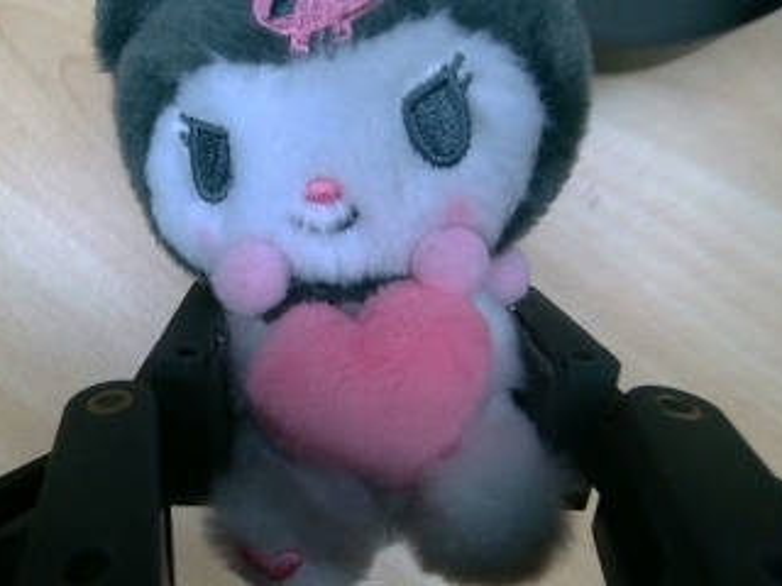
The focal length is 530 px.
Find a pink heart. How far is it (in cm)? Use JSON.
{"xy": [367, 384], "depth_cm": 7.1}
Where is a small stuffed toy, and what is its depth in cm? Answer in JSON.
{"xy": [348, 130], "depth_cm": 7.1}
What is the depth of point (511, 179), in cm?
7.5
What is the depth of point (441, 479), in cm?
7.2
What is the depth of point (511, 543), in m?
0.069
